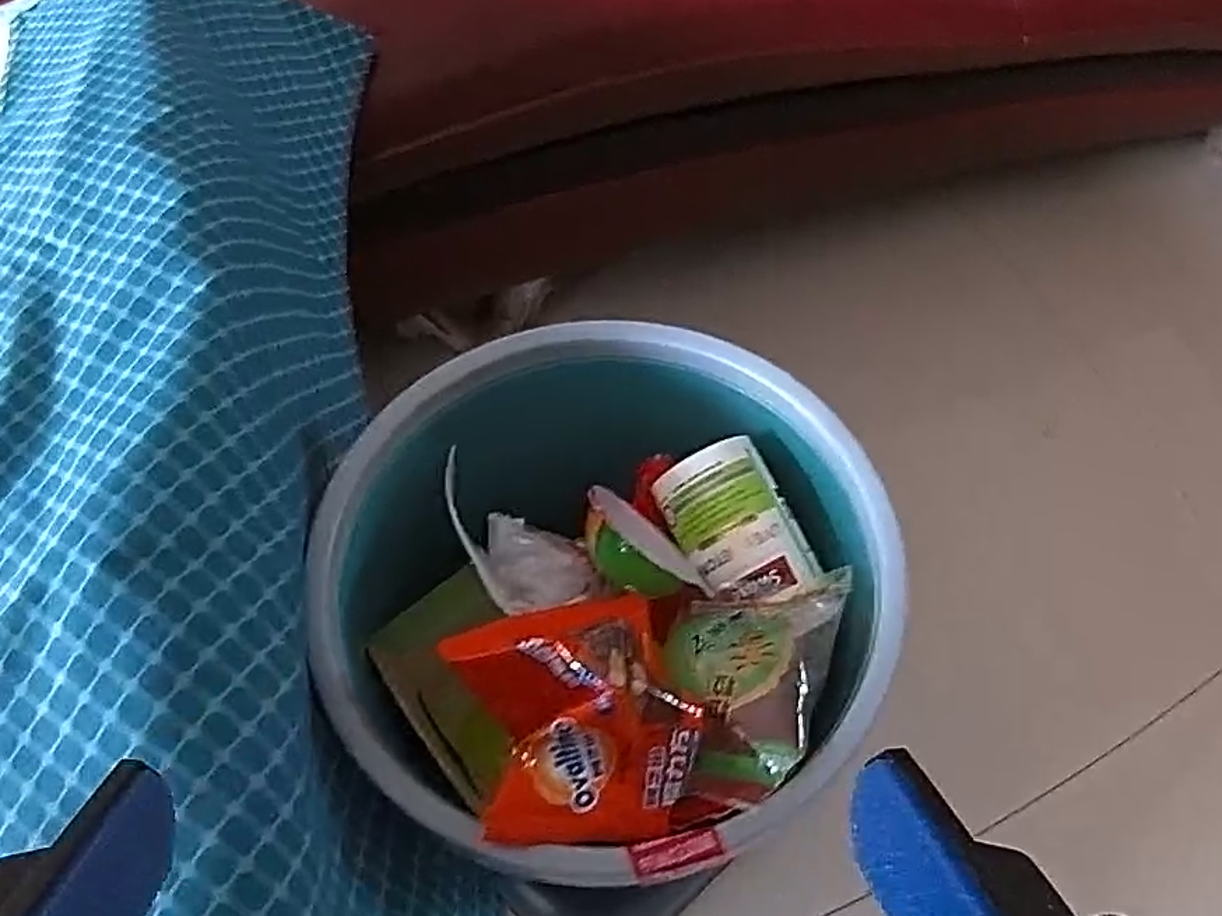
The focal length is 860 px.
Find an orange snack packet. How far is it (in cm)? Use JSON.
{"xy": [607, 741], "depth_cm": 27.5}
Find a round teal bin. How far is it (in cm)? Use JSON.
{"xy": [544, 413], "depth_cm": 39.1}
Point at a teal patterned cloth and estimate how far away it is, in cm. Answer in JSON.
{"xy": [148, 382], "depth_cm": 29.2}
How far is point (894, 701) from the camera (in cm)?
69.2
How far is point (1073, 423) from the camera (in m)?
0.80
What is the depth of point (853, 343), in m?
0.87
